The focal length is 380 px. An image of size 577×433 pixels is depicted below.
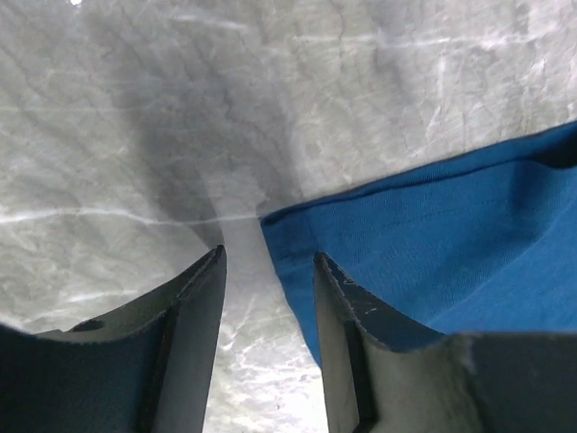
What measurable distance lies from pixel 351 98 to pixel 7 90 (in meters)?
0.10

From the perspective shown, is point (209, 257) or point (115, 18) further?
point (209, 257)

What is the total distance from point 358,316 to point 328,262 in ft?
0.15

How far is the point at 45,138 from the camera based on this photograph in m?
0.11

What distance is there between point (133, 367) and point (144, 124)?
7.6 centimetres

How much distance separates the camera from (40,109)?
0.10 m

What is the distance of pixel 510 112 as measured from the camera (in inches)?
5.60

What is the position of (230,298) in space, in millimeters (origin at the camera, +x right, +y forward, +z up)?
(-27, 173, -38)

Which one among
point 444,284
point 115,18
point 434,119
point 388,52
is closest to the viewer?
point 115,18

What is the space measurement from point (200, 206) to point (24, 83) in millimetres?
63

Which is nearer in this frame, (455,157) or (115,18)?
(115,18)

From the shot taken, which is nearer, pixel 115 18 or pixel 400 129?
pixel 115 18

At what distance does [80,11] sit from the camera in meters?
0.09

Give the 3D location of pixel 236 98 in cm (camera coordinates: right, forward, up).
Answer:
(-1.6, 11.4, 3.6)

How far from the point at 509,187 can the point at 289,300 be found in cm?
11.2

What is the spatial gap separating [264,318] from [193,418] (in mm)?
90

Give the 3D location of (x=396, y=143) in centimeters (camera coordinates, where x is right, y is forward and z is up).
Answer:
(4.0, 13.9, 2.7)

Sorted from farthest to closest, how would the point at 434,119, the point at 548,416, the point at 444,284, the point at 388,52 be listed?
the point at 444,284
the point at 434,119
the point at 388,52
the point at 548,416

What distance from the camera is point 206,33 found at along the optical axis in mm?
100

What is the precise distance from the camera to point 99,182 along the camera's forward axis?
121 mm

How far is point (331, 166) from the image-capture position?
0.14m

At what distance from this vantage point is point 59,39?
9.3cm

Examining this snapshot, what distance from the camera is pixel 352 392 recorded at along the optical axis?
0.211ft
